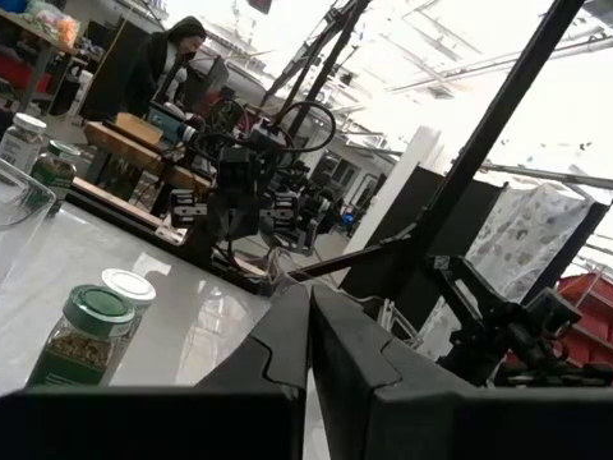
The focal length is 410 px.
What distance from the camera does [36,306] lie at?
401 mm

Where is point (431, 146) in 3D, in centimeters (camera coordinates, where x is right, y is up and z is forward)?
(120.1, 81.5, 413.7)

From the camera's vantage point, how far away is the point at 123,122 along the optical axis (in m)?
1.93

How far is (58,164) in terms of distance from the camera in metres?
0.54

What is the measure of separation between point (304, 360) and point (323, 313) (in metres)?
0.02

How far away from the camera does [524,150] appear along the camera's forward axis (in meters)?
4.38

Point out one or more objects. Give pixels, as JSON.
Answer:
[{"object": "person", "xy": [158, 70]}]

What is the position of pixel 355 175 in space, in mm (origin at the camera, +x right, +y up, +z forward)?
(510, 576, 4455)

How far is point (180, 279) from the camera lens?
2.192 feet

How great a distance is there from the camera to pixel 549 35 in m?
0.74

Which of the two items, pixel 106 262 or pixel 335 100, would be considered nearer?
pixel 106 262

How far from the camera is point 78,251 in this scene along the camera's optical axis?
1.845 feet

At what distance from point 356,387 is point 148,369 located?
40.1cm

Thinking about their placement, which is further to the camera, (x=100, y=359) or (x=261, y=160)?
(x=261, y=160)

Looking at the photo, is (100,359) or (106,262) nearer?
(100,359)

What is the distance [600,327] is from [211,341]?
3.23 metres

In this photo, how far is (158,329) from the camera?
49.1 cm

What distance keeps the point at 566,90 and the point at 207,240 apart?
12.193ft
